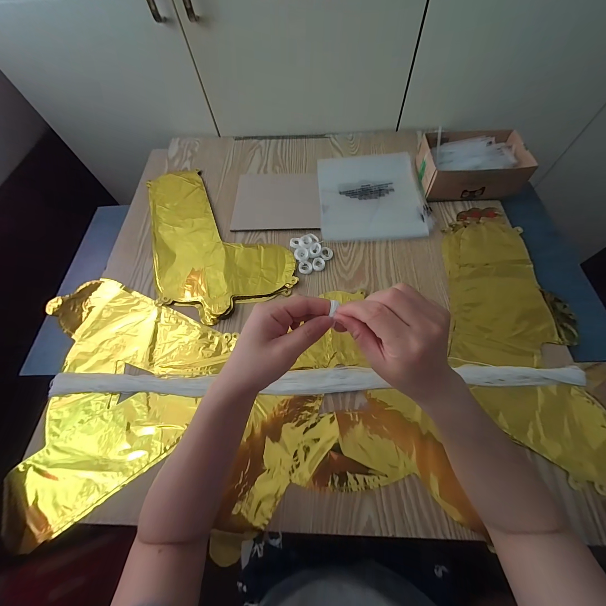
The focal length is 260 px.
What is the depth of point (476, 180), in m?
0.500
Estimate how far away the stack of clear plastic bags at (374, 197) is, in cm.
55.2
